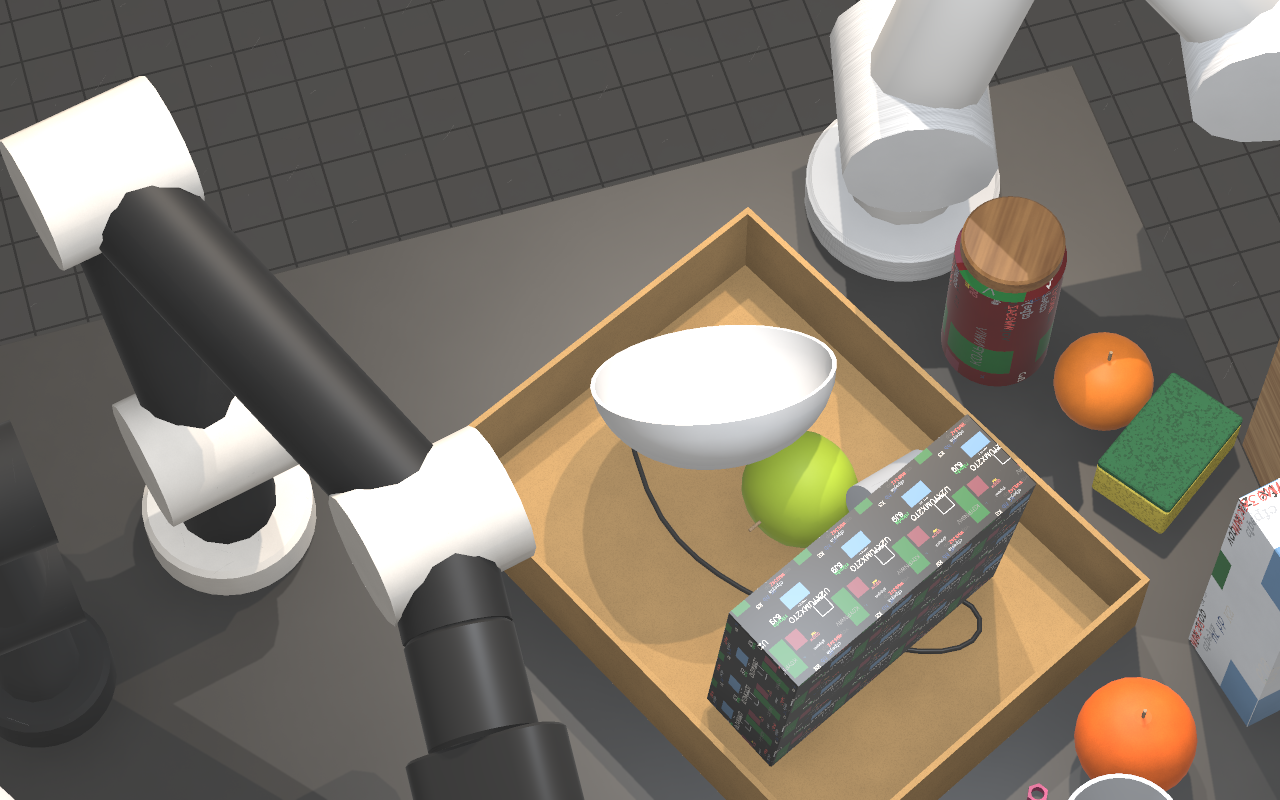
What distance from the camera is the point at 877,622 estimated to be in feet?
6.68

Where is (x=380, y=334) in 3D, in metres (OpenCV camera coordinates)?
(-0.190, -0.048, 2.330)

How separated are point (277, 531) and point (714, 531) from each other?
1.009 ft

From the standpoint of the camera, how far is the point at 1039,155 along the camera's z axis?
2401 millimetres

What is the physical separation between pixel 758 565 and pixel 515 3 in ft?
4.63

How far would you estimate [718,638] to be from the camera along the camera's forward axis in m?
2.21

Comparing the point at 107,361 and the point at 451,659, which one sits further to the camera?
the point at 107,361

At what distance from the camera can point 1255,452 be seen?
316.9 centimetres

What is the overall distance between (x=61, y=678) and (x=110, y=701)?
0.181 feet

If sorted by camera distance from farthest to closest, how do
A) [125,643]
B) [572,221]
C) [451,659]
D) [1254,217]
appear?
[1254,217]
[572,221]
[125,643]
[451,659]

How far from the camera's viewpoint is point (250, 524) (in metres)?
2.20

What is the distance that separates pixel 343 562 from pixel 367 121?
127.4 cm

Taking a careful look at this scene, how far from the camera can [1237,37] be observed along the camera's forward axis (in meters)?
2.09

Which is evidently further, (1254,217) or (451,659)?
(1254,217)

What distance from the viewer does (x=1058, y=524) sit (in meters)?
2.20

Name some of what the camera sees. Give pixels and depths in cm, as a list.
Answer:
- sponge (1166,452): 223.5 cm
- box (867,589): 203.6 cm

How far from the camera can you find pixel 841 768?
7.101ft

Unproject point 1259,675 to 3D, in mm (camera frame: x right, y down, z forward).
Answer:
(413, 184, 2117)
